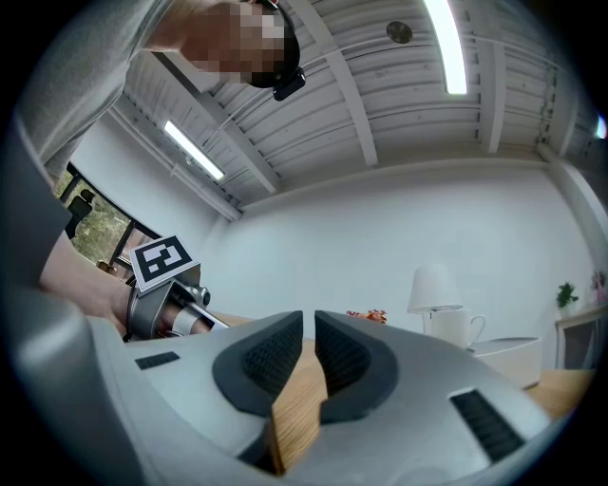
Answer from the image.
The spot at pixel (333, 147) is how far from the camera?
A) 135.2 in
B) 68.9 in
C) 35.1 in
B)
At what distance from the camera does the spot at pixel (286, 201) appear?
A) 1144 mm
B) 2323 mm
B)
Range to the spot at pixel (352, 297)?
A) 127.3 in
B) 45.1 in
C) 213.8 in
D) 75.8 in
B)
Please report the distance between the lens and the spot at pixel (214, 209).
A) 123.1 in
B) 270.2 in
A)
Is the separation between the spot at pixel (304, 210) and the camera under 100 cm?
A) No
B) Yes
A)
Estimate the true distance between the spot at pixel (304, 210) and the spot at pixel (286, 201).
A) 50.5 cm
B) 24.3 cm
A)
